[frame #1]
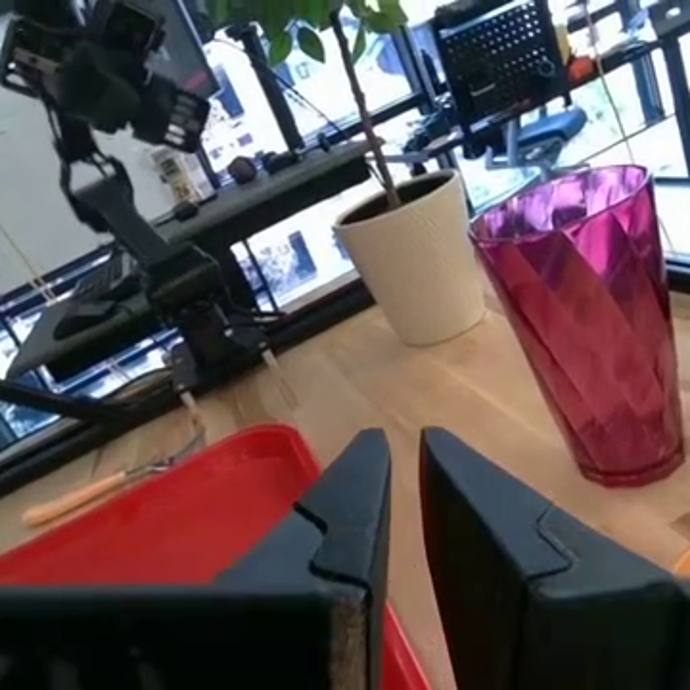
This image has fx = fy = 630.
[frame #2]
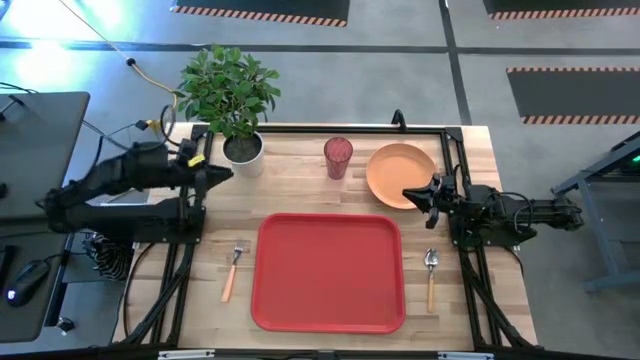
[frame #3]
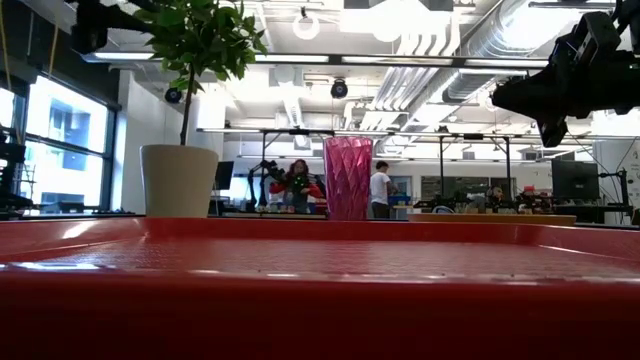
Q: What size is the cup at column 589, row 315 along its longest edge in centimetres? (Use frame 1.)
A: roughly 17.1 centimeters
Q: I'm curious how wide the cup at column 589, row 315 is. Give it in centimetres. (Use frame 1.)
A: roughly 7.3 centimeters
